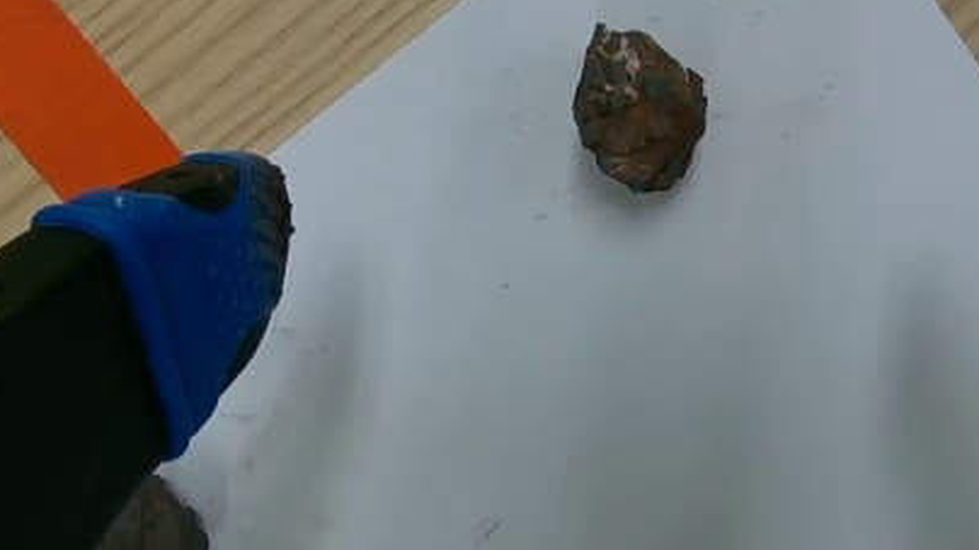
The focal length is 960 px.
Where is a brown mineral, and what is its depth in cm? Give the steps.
Position in the image: (640, 110)
Edges: (612, 177), (662, 48)
Apparent size = √((662 − 612)² + (177 − 48)²) = 138 px
True size ≈ 2.1 cm
Distance from the camera = focal length × true size / apparent size = 960 × 2.1 / 138 = 14.6 cm
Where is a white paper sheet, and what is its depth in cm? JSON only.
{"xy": [597, 473], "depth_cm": 16.7}
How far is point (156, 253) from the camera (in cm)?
8.6
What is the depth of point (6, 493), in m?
0.072
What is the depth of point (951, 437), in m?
0.174
